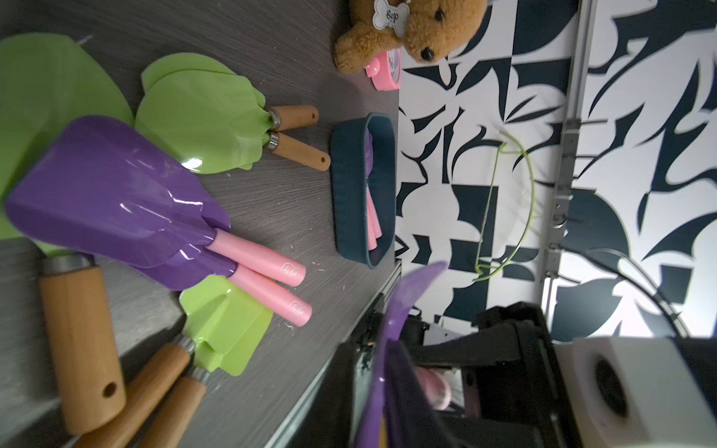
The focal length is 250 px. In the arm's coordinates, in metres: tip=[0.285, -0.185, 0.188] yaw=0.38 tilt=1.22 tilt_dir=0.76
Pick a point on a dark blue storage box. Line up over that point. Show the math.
Dark blue storage box: at (349, 131)
Going straight down, the gripper lands at: (113, 289)
Error right in the image ≈ 0.257 m
Error up in the image ≈ 0.133 m
Image right, in the arm's axes = (cos(yaw), sin(yaw)) = (cos(0.38), sin(0.38)) = (0.929, 0.371)
Image up, in the arm's axes = (-sin(yaw), cos(yaw)) = (-0.371, 0.929)
Move = error right × image right + error up × image up = 0.257 × (0.929, 0.371) + 0.133 × (-0.371, 0.929) = (0.189, 0.219) m
Goal = tip + move = (0.285, -0.185) + (0.189, 0.219) = (0.474, 0.034) m
Distance to move = √(0.189² + 0.219²) = 0.289 m
Lined up to begin with (within 0.02 m)? 0.289 ≥ 0.02, so no
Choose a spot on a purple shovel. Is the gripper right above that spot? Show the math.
Purple shovel: at (108, 198)
Going straight down, the gripper lands at: (113, 289)
Error right in the image ≈ -0.009 m
Error up in the image ≈ 0.054 m
Image right, in the arm's axes = (cos(yaw), sin(yaw)) = (cos(0.38), sin(0.38)) = (0.929, 0.371)
Image up, in the arm's axes = (-sin(yaw), cos(yaw)) = (-0.371, 0.929)
Move = error right × image right + error up × image up = -0.009 × (0.929, 0.371) + 0.054 × (-0.371, 0.929) = (-0.028, 0.047) m
Goal = tip + move = (0.285, -0.185) + (-0.028, 0.047) = (0.257, -0.138) m
Distance to move = √((-0.028)² + 0.047²) = 0.055 m
Lined up (within 0.02 m)? 0.055 ≥ 0.02, so no
